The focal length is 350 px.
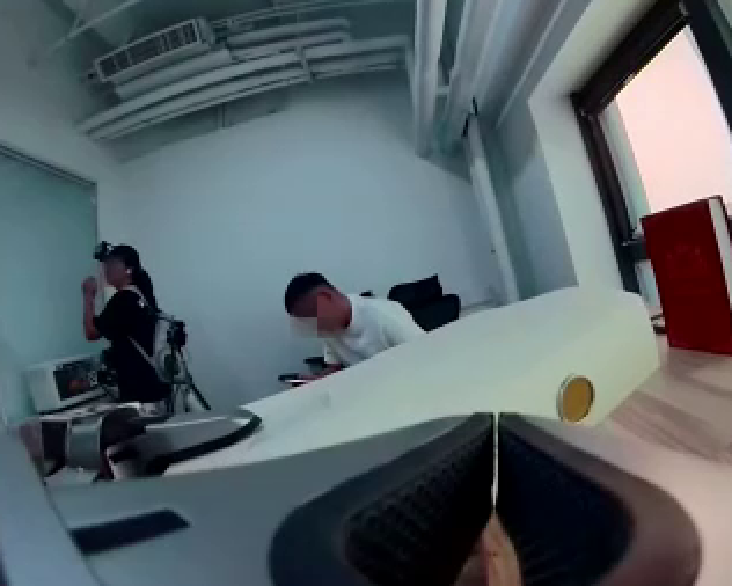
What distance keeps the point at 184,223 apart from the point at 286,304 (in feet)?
6.433

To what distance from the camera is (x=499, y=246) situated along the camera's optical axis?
6.969 feet

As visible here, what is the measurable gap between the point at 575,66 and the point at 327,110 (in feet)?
6.841

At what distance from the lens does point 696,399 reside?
1.065ft

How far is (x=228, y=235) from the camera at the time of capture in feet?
9.486

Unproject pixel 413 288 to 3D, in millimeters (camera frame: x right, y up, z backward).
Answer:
(270, 24, -2044)

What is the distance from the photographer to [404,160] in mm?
2638

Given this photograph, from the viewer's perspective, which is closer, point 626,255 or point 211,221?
point 626,255

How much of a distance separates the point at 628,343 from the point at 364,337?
1.355 metres

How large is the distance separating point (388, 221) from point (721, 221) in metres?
2.393

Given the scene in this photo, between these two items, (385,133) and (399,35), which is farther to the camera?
(385,133)

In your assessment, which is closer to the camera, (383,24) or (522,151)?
(522,151)

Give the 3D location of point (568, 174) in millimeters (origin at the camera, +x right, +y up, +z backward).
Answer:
(976, 578, -1449)

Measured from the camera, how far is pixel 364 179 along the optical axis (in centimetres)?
269.3

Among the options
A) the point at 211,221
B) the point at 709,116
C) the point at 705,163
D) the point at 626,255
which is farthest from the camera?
the point at 211,221

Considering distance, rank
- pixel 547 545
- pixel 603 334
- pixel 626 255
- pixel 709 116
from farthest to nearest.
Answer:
pixel 626 255, pixel 709 116, pixel 603 334, pixel 547 545

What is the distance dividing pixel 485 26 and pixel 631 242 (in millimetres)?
1216

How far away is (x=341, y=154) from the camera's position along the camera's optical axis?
272.5 cm

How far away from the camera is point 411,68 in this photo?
7.362 feet

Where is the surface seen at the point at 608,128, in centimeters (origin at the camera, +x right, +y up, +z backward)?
(115.7, 81.2, -130.9)

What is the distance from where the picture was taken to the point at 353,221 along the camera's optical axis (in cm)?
271.1

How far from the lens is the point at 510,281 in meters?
2.123

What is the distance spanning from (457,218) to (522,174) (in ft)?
2.454
